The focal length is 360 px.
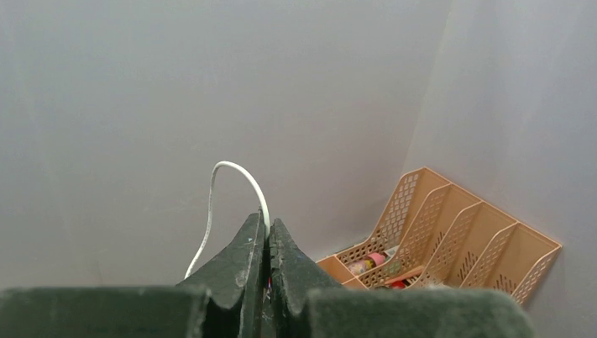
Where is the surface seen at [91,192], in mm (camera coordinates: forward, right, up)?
(576, -343, -38)

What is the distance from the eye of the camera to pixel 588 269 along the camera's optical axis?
694 millimetres

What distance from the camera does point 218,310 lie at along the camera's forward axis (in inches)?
1.66

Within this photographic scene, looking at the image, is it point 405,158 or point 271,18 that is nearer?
point 271,18

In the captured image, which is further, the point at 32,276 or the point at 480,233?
the point at 480,233

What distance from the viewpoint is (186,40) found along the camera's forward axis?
55.3cm

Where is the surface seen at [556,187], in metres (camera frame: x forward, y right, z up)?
(0.707, 0.479, -0.036)

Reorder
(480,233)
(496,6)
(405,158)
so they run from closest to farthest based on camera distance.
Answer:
(496,6) < (480,233) < (405,158)

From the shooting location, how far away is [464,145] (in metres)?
0.849

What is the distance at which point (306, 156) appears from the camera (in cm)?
80.7

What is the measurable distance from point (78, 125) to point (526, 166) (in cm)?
81.1

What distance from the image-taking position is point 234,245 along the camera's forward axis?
0.107 metres

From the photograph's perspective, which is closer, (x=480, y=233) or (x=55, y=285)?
(x=55, y=285)

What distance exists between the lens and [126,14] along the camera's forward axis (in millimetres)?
491

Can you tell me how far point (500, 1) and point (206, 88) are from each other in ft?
1.904

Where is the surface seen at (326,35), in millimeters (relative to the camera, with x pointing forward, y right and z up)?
(687, 50, 247)

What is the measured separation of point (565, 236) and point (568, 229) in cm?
1.8

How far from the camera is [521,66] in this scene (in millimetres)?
715

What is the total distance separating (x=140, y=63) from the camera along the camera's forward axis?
0.531m

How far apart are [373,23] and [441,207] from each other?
0.461 meters

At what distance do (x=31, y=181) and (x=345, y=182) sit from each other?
660 mm

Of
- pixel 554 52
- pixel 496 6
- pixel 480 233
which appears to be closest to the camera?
pixel 554 52

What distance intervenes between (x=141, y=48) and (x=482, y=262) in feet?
2.525
